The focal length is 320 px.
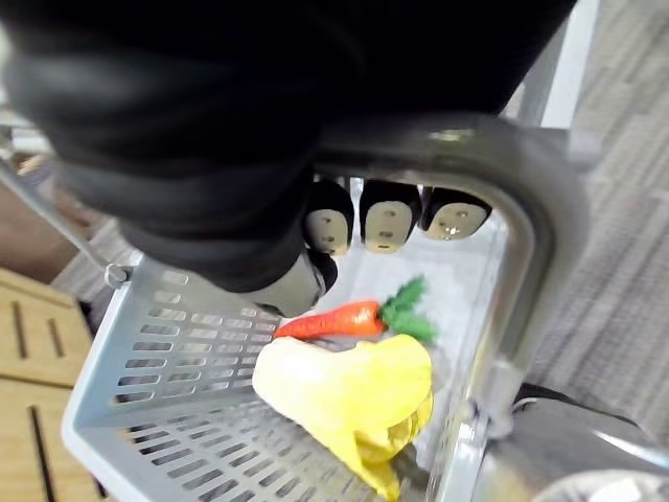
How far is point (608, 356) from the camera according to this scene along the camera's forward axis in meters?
0.525

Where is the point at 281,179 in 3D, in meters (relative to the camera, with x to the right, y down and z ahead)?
(-0.008, -0.016, 0.060)

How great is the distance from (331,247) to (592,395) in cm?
65.0

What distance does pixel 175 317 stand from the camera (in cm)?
28.9

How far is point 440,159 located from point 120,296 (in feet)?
0.878

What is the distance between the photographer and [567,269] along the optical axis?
0.242 ft

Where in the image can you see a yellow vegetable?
[351,397]

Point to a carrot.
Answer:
(335, 319)

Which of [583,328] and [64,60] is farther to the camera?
[583,328]

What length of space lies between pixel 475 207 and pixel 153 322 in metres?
0.276

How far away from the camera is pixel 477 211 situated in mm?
84

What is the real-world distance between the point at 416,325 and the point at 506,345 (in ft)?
0.767

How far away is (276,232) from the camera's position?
69 mm

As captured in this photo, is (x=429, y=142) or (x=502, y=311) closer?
(x=429, y=142)

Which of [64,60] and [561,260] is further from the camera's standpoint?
[561,260]

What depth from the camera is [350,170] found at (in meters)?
0.071

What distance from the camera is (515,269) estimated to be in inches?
3.09

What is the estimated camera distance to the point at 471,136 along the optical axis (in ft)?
0.196

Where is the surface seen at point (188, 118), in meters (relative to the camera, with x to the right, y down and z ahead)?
(-0.020, -0.021, 0.046)
